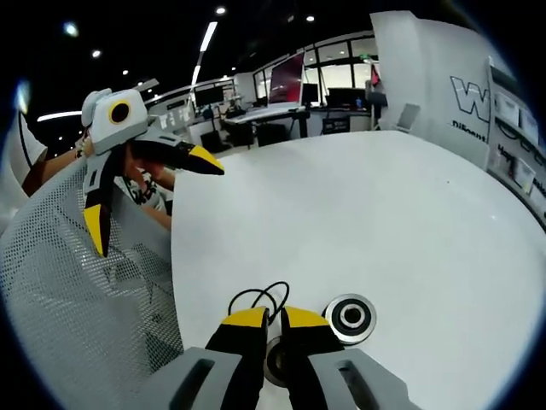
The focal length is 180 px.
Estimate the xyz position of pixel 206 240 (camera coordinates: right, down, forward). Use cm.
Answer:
(-9.0, 2.9, 22.4)

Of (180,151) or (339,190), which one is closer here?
(180,151)

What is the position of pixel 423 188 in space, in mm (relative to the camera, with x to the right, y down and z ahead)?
(312, -63, 282)

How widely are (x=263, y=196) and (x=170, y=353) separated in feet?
0.85

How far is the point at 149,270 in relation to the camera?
18.0 centimetres

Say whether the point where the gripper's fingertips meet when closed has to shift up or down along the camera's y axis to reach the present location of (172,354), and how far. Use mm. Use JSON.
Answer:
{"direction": "down", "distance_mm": 67}

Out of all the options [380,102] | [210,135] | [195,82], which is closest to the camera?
[380,102]

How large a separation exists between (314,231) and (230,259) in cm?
10.4

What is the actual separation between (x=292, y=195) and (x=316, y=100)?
2696mm

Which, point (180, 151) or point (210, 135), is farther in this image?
point (210, 135)

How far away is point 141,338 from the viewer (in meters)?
0.10

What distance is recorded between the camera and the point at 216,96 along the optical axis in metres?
2.77

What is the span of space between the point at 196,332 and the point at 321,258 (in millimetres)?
144

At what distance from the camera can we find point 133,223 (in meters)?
0.20

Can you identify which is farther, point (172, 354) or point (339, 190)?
point (339, 190)

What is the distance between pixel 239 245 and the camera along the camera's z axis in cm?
21.1

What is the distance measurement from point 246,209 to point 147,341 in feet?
0.72

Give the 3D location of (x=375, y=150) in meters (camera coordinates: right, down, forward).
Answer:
(0.317, -0.212, 0.477)

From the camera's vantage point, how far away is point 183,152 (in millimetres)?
180

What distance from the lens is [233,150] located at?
330.6cm

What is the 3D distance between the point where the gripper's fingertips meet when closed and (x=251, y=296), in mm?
42

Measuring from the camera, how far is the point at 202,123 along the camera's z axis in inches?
124.25

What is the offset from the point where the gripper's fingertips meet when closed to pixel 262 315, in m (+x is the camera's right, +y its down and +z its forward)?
(-0.011, -0.006, -0.032)

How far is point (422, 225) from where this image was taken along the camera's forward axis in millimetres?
199

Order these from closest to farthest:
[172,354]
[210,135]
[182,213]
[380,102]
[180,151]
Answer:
[172,354] < [180,151] < [182,213] < [380,102] < [210,135]

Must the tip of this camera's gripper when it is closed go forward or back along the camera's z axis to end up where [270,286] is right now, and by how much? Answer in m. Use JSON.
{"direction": "forward", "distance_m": 0.038}

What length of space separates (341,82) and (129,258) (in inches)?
160.85
